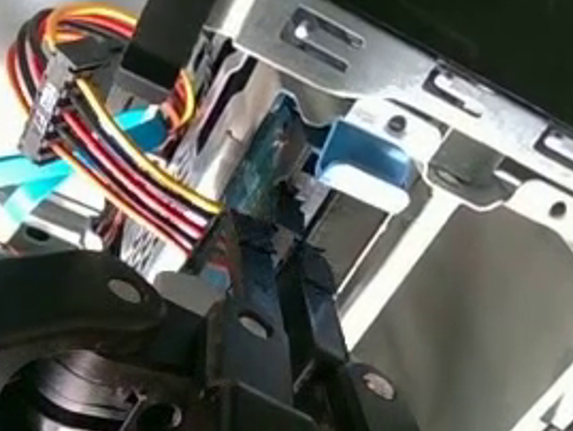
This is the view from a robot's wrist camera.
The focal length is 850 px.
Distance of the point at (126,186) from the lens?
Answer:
15.2 centimetres.
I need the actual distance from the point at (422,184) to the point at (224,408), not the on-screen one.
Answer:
8.4 centimetres or so.
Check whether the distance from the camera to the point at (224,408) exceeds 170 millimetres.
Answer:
No.
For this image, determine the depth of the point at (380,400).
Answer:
Maybe 12.2 centimetres.
